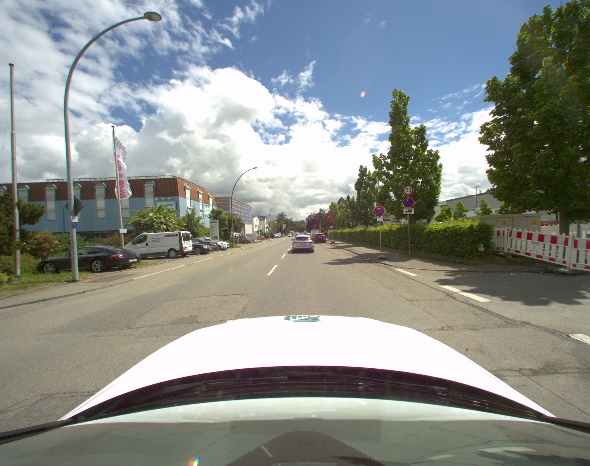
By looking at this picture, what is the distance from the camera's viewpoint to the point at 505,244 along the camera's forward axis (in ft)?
29.1

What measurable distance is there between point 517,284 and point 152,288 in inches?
413

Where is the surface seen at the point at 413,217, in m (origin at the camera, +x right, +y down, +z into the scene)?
(7.48, -0.89, 14.36)

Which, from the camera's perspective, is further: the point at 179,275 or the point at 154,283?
the point at 179,275

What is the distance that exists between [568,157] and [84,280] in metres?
17.5

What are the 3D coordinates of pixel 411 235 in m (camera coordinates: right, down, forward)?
(6.83, 0.24, 13.36)

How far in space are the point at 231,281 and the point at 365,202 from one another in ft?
61.1

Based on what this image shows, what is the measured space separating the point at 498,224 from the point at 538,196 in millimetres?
3360

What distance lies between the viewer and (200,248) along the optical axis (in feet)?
62.2

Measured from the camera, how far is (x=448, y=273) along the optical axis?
7.75 m

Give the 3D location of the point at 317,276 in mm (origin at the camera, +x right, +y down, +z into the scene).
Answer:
(638, 1563, 7759)

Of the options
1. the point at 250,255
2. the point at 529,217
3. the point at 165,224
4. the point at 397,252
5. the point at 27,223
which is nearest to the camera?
the point at 27,223

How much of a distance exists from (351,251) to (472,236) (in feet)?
29.7

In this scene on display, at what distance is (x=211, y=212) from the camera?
40.9m

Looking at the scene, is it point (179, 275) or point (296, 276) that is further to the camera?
point (179, 275)

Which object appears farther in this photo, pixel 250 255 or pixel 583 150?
pixel 250 255

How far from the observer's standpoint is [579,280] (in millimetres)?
5675

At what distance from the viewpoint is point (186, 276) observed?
29.2 feet

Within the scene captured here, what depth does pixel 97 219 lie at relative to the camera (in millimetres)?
33726

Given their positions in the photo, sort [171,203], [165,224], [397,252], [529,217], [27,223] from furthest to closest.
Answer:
[171,203], [165,224], [397,252], [529,217], [27,223]

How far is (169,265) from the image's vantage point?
12713mm

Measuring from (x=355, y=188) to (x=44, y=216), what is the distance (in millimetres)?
22833

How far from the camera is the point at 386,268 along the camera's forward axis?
9.35 metres
